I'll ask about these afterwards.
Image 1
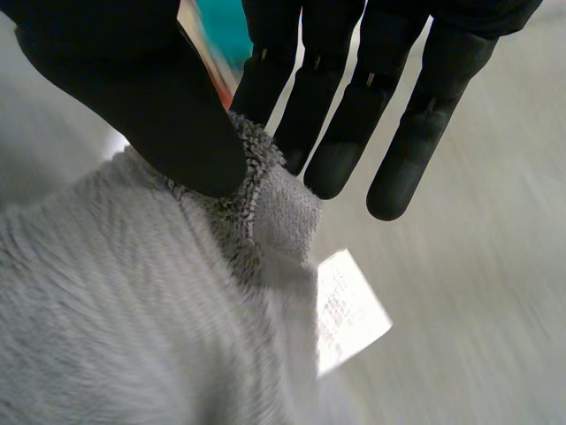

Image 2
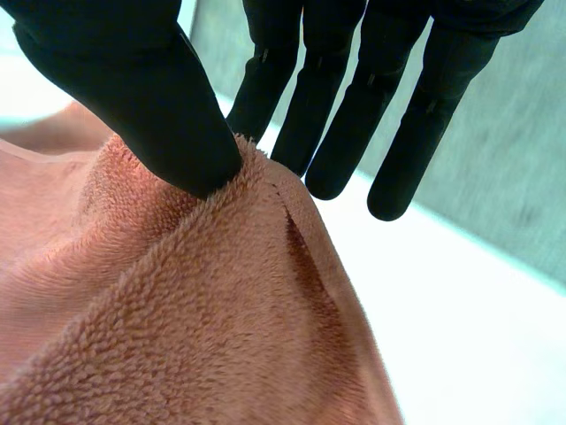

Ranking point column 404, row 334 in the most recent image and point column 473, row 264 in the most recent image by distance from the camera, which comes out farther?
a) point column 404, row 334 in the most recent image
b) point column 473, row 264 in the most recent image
b
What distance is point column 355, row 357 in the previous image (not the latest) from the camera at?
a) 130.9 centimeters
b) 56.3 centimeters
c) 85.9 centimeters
b
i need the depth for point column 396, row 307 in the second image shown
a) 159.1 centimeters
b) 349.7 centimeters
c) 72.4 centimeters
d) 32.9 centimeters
d
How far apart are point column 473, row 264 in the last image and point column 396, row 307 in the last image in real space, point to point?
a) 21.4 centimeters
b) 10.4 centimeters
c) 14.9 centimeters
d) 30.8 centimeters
a
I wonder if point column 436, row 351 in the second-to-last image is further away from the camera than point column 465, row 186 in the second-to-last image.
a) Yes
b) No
b
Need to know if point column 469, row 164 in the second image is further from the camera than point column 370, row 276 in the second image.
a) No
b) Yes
b
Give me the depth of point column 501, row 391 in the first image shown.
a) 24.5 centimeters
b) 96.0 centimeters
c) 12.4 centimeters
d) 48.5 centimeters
d
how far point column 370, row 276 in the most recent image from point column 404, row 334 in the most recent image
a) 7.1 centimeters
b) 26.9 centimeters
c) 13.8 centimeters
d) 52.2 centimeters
a
